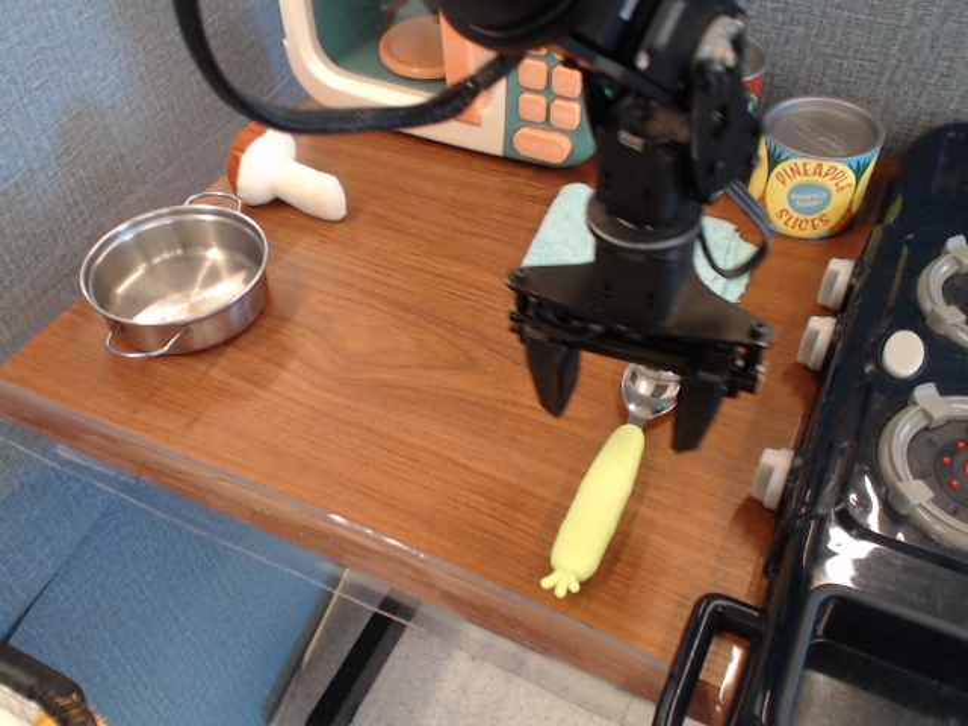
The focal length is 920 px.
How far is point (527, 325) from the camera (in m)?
0.37
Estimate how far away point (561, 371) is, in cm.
37.7
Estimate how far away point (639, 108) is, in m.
0.29
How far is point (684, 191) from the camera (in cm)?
29.7
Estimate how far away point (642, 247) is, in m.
0.30
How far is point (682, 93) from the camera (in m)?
0.26
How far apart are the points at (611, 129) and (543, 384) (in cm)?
12.6
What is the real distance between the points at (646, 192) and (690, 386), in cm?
8.6
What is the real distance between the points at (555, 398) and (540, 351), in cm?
2.8
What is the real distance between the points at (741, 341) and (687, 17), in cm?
13.0
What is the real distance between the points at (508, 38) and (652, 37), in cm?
4.5
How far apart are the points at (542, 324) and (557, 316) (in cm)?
0.7
